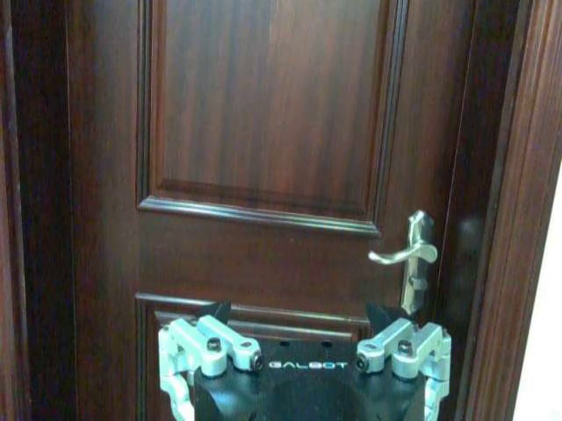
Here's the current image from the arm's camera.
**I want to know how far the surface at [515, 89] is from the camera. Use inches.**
15.8

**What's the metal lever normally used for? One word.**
Opening

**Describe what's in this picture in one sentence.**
A robot gripper with pale metal linkages is in front of a brown paneled wooden door with a silver lever handle.

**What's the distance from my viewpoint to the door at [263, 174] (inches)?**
20.5

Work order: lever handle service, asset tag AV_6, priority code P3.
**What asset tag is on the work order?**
The asset tag is AV_6.

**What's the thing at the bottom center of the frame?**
It's a black robot gripper with light metal finger linkages.

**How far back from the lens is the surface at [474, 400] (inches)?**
17.6

